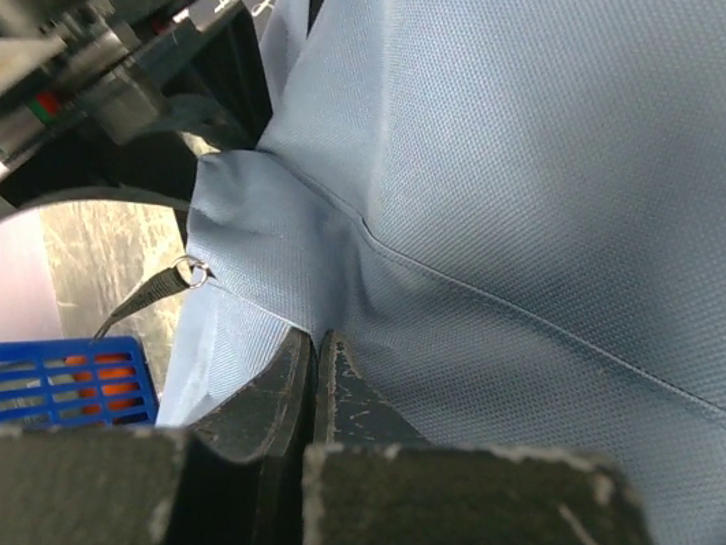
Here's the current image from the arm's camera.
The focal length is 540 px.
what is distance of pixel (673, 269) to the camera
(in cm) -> Around 13.2 centimeters.
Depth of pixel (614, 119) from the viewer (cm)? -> 13.7 centimeters or so.
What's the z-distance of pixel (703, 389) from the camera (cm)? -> Roughly 12.8 centimeters from the viewpoint.
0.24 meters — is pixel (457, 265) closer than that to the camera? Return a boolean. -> true
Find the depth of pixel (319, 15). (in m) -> The camera is 0.214 meters from pixel (319, 15).
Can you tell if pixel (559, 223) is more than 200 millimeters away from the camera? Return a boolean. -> false
